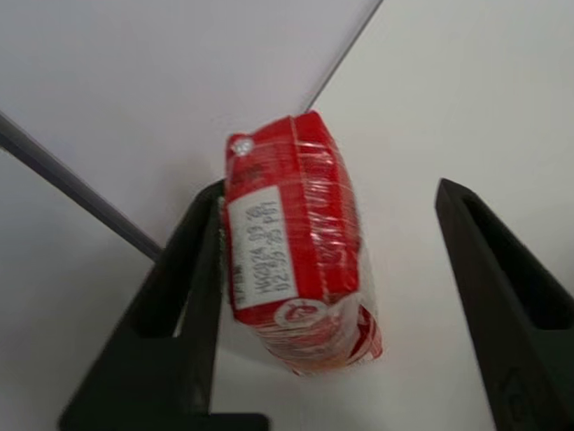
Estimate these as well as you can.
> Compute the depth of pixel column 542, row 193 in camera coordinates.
187mm
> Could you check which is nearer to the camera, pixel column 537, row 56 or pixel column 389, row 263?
pixel column 389, row 263
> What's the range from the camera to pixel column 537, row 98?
208mm
